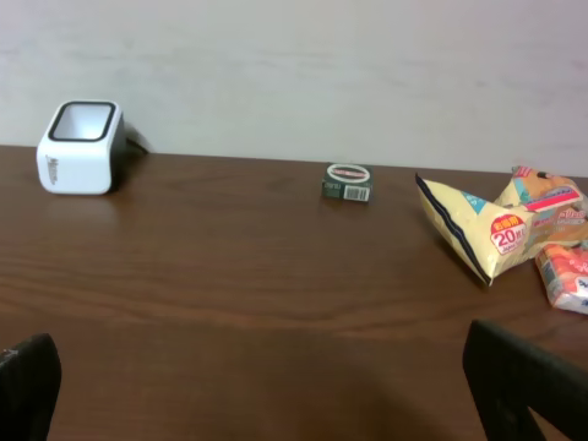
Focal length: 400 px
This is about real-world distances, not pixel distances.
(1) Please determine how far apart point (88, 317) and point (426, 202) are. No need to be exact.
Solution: About 35 cm.
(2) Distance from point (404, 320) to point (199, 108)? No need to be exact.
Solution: About 41 cm.
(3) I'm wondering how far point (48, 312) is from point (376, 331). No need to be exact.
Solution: About 27 cm.
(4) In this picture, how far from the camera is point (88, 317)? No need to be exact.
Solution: About 31 cm.
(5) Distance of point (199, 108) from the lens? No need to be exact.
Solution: About 58 cm.
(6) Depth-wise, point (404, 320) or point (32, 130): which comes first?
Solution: Point (404, 320).
